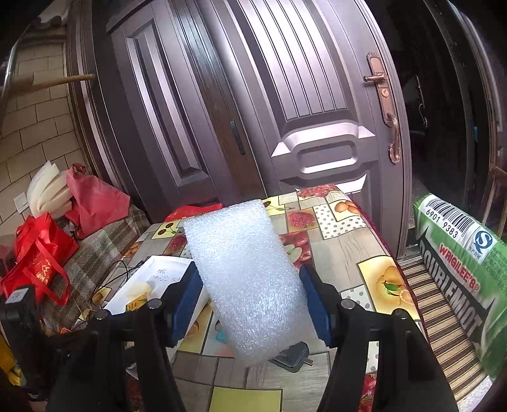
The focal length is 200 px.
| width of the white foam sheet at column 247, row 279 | 5 centimetres |
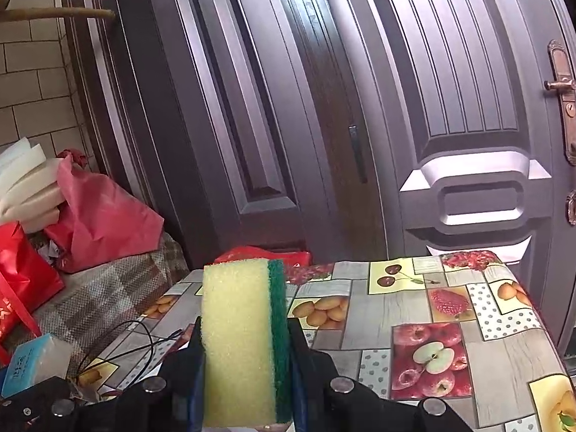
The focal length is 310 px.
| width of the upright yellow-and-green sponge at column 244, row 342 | 3 centimetres |
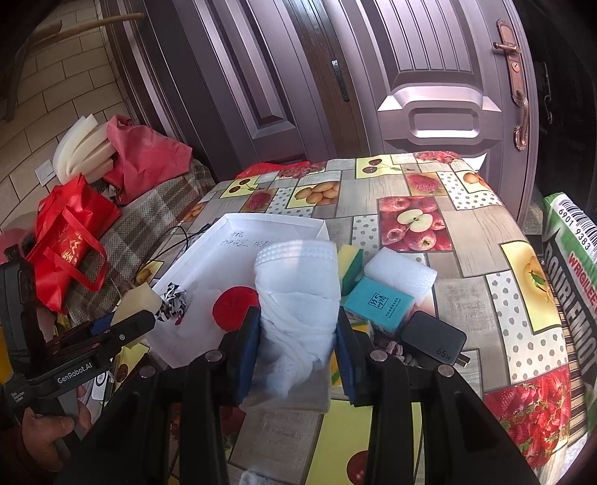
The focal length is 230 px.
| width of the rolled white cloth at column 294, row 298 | 4 centimetres |
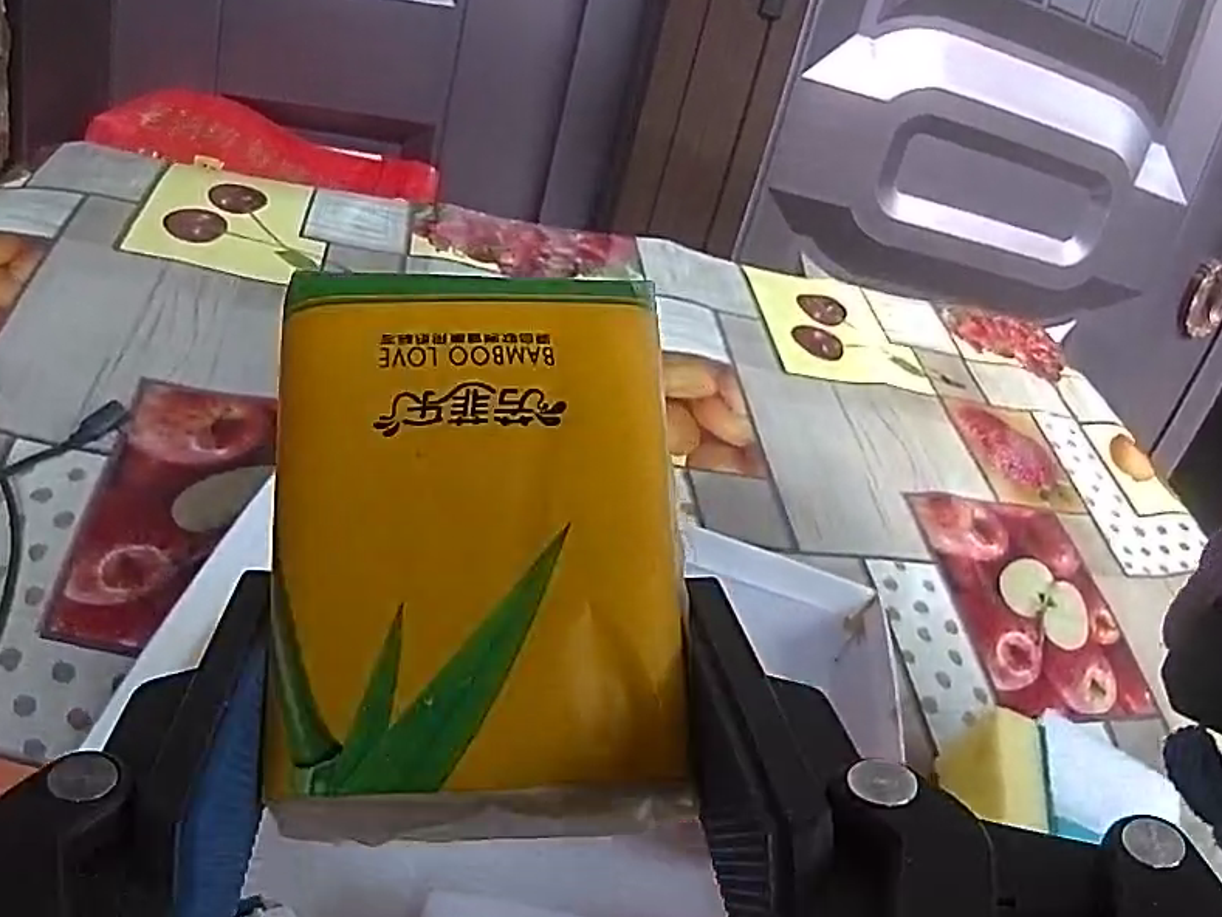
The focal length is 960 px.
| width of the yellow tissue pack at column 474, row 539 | 5 centimetres |
